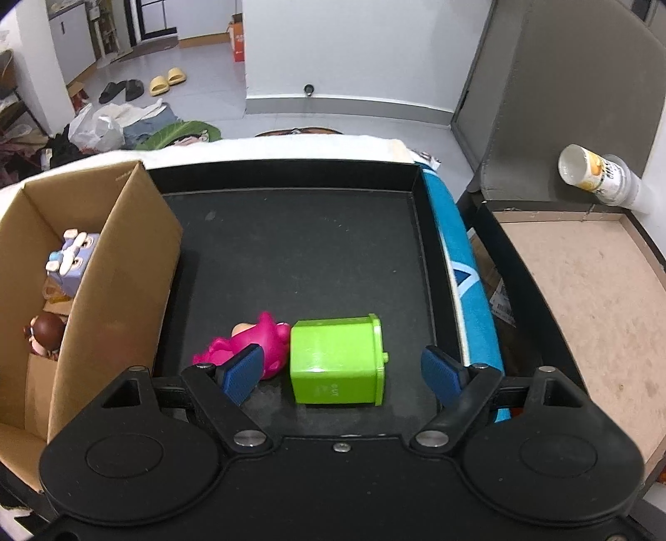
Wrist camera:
depth to the tipped paper cup seen at (595, 173)	31.8 cm
depth reading for point (222, 409)	6.6 cm
the blue strip seen at (462, 271)/the brown board seen at (583, 283) farther from lens	the brown board
which farther the tray seen at (291, 250) vs the pink toy seen at (272, 340)	the tray
point (135, 139) camera range	102.7 cm
camera-nearest of point (109, 290) and point (269, 123)	point (109, 290)
point (356, 114) observed depth	122.0 cm
